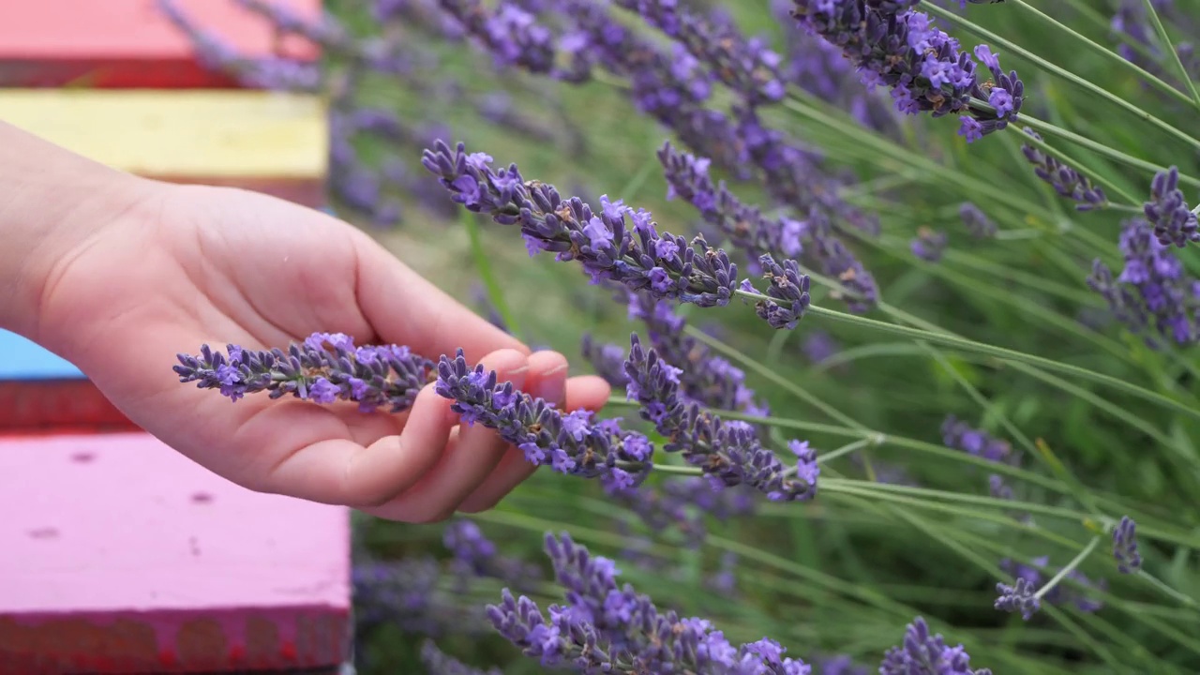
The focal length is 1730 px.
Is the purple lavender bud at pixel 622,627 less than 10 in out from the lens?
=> no
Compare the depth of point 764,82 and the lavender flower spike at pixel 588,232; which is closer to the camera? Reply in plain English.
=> The lavender flower spike at pixel 588,232, by the look of it.
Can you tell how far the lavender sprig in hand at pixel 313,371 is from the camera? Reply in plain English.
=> It's roughly 16.8 in from the lens.
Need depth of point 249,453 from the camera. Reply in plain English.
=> Close to 17.8 in.
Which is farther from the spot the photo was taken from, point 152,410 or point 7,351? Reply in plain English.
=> The farther one is point 7,351.
